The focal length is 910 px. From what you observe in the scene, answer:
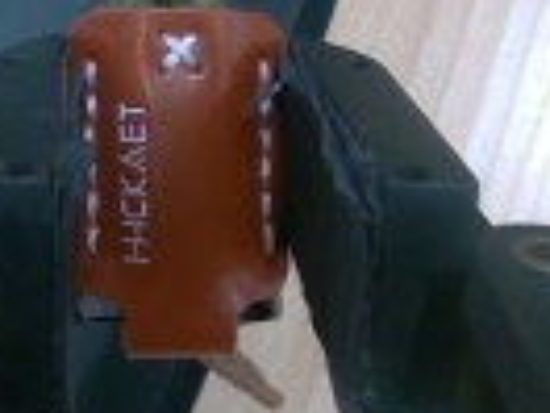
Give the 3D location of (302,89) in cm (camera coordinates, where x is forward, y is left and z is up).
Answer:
(9.5, -0.2, 1.2)

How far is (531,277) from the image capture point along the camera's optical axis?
0.078 m

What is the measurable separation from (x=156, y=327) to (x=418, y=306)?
29 millimetres

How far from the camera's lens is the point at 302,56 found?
0.334 feet

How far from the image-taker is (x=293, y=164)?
0.097m

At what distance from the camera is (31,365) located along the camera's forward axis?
0.080 metres

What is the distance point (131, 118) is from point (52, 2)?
5.80 inches

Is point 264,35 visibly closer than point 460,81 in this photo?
Yes

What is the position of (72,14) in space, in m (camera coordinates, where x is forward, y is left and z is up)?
(0.229, 0.053, 0.050)

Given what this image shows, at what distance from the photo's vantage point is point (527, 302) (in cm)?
7.5

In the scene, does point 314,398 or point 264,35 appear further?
point 314,398

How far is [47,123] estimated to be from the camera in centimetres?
8.4

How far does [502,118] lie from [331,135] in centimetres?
18.2

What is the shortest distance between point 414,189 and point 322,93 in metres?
0.019

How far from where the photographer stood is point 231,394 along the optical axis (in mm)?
235

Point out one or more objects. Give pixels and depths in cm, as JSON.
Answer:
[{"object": "brown leather tag", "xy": [177, 177], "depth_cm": 9.5}]

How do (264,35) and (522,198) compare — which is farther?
(522,198)

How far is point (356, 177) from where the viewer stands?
0.278 ft
